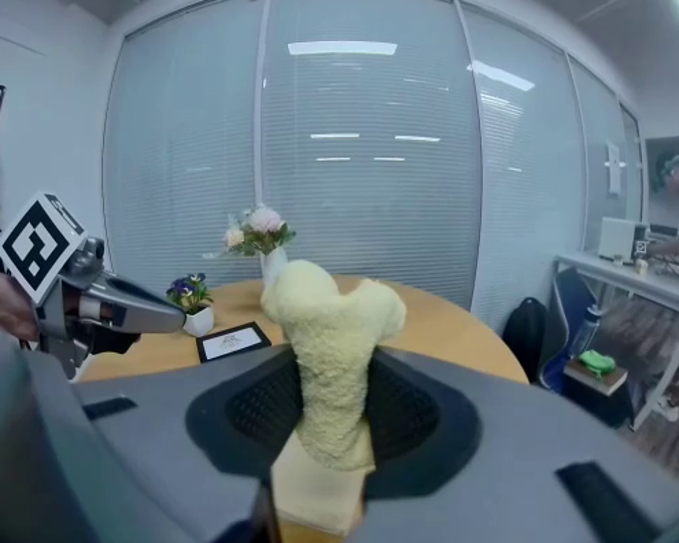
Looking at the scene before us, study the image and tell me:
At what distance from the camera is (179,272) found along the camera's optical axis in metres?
0.926

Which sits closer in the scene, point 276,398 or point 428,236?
point 276,398

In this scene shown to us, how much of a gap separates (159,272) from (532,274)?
2223mm

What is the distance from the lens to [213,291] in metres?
0.726

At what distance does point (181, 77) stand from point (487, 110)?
5.332ft

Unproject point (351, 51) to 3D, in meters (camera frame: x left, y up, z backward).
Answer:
(-0.058, 1.023, -0.652)

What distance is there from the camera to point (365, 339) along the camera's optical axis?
88 mm

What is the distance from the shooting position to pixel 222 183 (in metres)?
0.812

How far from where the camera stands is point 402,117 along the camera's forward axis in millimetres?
769

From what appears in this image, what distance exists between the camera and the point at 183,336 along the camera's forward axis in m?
0.452

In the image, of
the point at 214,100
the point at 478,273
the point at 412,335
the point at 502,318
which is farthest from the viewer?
the point at 502,318

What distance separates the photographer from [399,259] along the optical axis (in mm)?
978

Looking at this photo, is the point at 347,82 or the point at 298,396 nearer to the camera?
the point at 298,396

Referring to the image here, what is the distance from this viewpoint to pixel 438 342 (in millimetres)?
448

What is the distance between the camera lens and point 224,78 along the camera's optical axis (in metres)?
0.652

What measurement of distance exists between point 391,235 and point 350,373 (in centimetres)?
91.1

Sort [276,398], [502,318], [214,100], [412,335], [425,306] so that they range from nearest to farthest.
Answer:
[276,398] < [412,335] < [425,306] < [214,100] < [502,318]

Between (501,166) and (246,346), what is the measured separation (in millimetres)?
1354

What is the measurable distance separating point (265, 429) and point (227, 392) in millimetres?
32

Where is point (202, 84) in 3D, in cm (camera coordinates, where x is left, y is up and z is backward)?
(68.0, 88.2, -64.9)

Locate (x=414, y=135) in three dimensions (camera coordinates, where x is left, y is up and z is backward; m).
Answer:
(-0.353, 0.622, -0.797)

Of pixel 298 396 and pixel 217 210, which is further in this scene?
pixel 217 210

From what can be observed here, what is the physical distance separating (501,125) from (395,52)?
68.5cm
